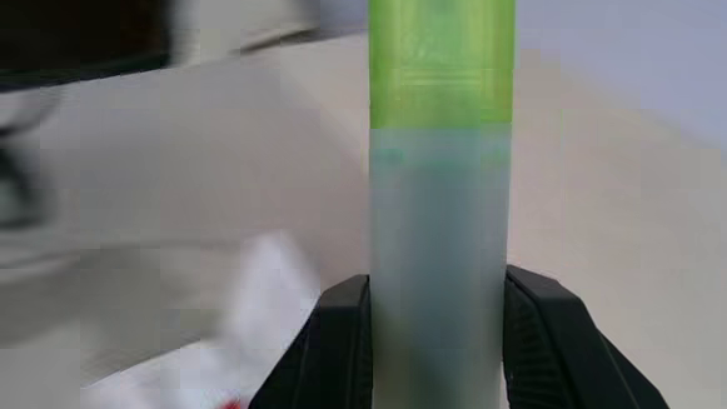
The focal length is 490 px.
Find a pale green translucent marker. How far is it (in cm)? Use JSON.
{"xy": [441, 1], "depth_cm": 7.8}
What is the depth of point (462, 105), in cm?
7.9
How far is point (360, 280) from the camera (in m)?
0.089
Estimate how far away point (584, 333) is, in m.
0.068
